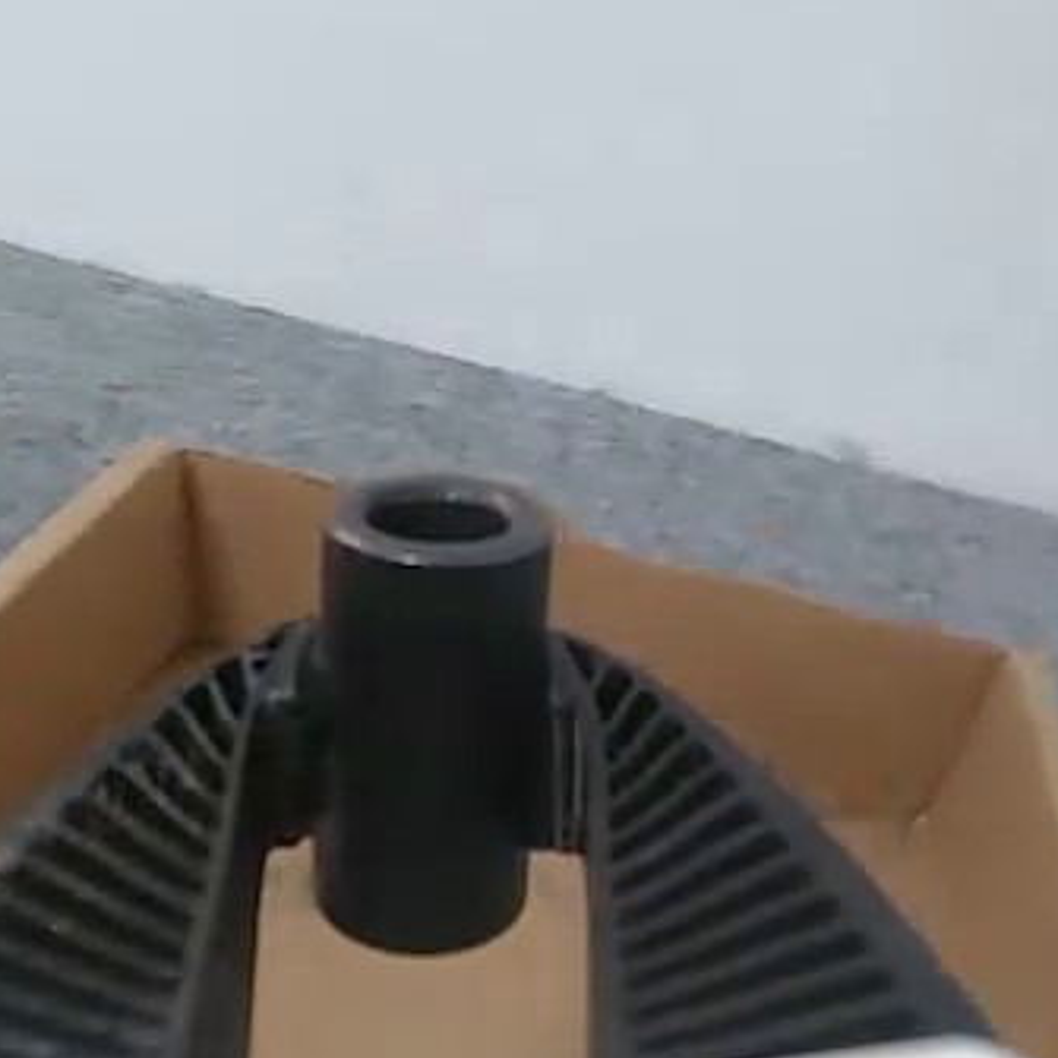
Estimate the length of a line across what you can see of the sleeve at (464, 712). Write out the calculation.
Real size ≈ 1.9 cm
Opposite edges: (327, 715), (552, 711)
Size in the image = √((552 − 327)² + (715 − 711)²) = 225 px
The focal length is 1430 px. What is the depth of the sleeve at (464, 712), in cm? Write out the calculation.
Distance from the camera = focal length × real size ÷ size in the image = 1430 × 1.9 ÷ 225 = 12.1 cm
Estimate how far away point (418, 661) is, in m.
0.112
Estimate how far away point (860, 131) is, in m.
0.372
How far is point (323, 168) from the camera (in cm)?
41.7
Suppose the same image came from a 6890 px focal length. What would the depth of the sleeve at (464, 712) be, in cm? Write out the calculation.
Distance from the camera = focal length × real size ÷ size in the image = 6890 × 1.9 ÷ 225 = 58.2 cm
